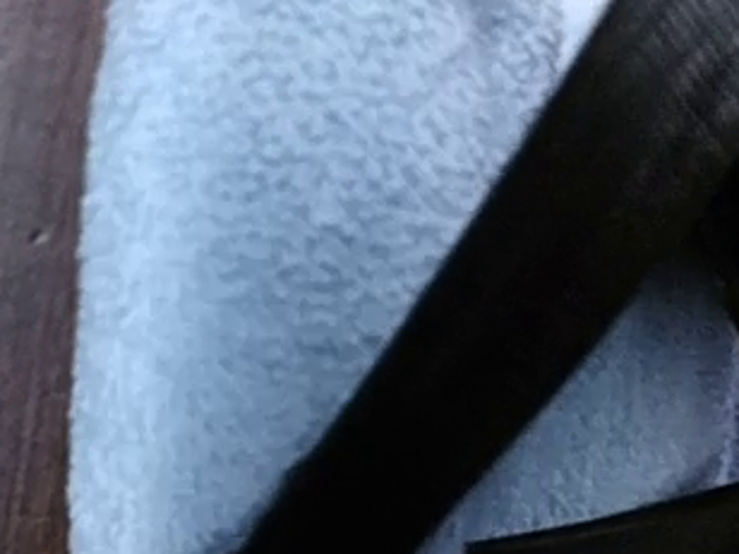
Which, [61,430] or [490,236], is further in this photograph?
[61,430]

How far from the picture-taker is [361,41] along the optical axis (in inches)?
2.56

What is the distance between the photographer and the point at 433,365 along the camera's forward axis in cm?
4.8

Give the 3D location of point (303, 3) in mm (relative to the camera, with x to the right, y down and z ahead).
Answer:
(-5, -23, 65)

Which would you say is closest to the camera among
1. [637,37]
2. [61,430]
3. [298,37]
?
[637,37]

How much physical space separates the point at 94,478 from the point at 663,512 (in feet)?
0.184

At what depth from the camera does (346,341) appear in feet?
0.215

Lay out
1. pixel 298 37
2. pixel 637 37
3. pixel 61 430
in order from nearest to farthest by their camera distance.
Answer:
pixel 637 37 → pixel 298 37 → pixel 61 430

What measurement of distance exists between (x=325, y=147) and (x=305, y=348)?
16 millimetres

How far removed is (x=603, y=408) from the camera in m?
0.099

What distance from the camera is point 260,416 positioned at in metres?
0.065

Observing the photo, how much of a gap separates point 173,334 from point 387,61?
2.9cm

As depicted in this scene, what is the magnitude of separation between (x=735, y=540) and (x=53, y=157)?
0.084 meters

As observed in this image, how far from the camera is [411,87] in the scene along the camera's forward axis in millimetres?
66

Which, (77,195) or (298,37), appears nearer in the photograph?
(298,37)

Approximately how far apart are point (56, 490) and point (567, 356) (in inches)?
2.62

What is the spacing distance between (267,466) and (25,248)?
4.2cm

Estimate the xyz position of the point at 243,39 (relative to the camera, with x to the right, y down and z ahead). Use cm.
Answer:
(-1.0, -2.0, 6.5)

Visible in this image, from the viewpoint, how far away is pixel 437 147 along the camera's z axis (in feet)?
0.218

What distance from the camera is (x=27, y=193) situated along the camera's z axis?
3.40 inches

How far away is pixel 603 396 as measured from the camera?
0.324 feet

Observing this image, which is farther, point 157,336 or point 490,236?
point 157,336

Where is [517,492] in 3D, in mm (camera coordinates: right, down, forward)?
(18, 25, 93)
